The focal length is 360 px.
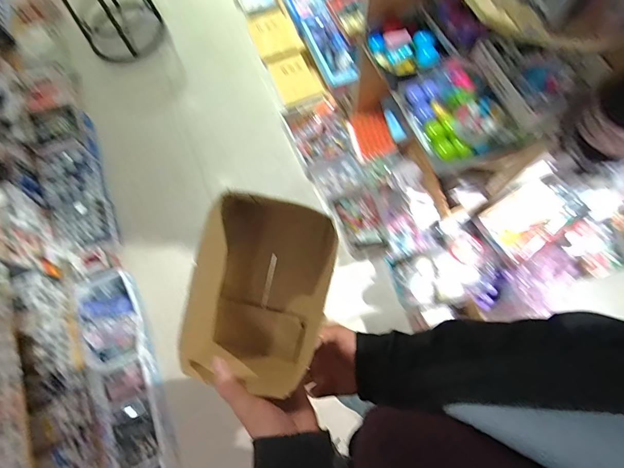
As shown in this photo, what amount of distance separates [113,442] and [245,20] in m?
1.83

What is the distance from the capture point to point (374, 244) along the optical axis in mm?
1416

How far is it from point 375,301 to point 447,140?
70.6 centimetres

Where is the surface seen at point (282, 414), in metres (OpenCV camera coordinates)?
(-0.028, 0.171, 0.344)

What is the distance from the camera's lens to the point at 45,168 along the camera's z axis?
1.43 metres

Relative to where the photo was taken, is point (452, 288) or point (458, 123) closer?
point (458, 123)

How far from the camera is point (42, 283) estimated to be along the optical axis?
1148mm

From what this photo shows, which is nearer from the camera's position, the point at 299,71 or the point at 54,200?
the point at 54,200

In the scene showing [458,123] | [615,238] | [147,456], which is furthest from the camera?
[615,238]

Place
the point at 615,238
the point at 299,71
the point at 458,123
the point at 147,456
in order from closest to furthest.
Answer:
the point at 458,123
the point at 147,456
the point at 615,238
the point at 299,71

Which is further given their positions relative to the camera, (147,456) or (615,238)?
(615,238)

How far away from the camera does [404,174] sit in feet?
3.86

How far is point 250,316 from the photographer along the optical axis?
1.404ft

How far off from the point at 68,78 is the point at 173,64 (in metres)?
0.47

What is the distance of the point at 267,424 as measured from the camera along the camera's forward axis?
331 millimetres

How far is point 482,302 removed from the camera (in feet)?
3.96

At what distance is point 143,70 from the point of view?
1754mm

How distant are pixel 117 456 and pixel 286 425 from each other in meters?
1.13

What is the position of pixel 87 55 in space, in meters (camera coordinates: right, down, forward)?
(-1.092, -0.870, 1.760)

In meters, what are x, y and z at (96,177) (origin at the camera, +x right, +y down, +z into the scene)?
(-0.920, -0.243, 1.540)

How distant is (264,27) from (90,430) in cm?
177.2

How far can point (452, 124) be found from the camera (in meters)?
0.83

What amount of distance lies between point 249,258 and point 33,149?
1.48 meters
